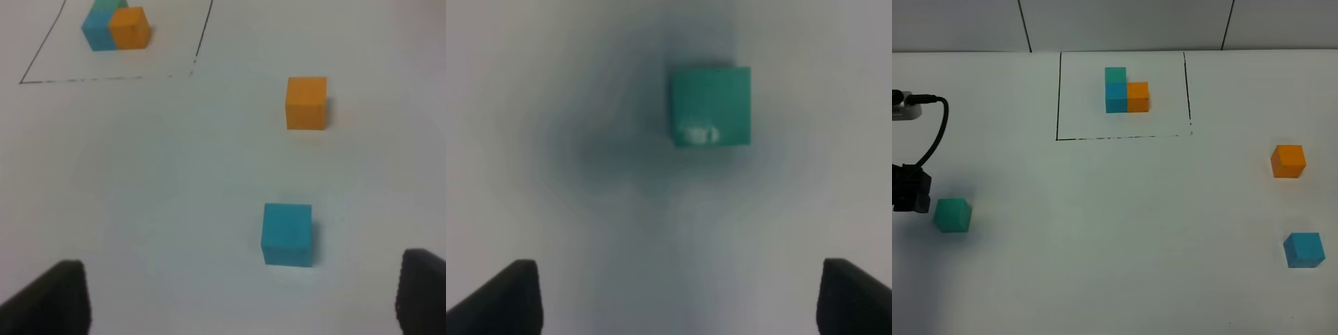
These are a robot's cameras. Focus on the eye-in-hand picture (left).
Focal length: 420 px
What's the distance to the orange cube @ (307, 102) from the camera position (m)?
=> roughly 0.433 m
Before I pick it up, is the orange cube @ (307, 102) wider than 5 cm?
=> nope
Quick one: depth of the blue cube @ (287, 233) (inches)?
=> roughly 13.9 in
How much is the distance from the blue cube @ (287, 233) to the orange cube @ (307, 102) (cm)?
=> roughly 15.1 cm
